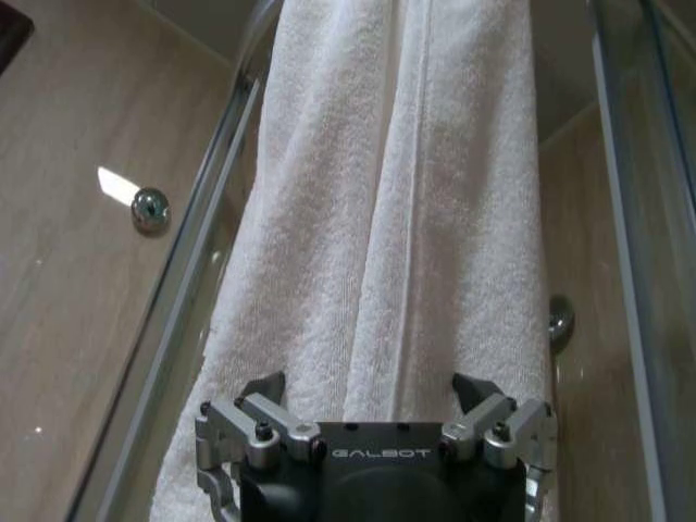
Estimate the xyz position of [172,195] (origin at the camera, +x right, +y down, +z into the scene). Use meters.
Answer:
(-0.484, -0.139, 0.929)

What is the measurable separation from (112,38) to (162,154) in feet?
0.947

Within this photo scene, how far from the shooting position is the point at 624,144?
37.3 cm

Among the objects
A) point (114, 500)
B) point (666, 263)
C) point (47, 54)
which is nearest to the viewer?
point (666, 263)

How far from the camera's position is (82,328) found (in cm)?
79.9

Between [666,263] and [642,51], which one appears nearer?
[666,263]

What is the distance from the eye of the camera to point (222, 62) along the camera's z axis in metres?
1.099

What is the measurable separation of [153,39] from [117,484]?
97.4 cm

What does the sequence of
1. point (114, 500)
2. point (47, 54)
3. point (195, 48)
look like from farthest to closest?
1. point (195, 48)
2. point (47, 54)
3. point (114, 500)

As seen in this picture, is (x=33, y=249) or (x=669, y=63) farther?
(x=33, y=249)

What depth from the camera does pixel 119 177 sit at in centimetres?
88.5

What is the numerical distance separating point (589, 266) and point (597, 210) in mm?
110

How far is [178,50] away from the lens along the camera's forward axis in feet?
3.416

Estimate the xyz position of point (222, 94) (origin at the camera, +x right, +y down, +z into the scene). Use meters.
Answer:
(-0.401, -0.388, 1.063)

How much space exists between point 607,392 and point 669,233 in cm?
50.9

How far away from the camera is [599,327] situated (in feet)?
2.550

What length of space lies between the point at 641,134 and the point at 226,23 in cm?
100.3

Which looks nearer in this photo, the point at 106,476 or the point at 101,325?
the point at 106,476

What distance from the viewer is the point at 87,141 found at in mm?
873

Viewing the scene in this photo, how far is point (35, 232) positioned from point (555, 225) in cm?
127.7

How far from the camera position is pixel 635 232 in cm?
33.3

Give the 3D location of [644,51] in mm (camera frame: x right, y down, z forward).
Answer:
(336, -186, 411)

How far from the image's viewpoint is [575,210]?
0.909m
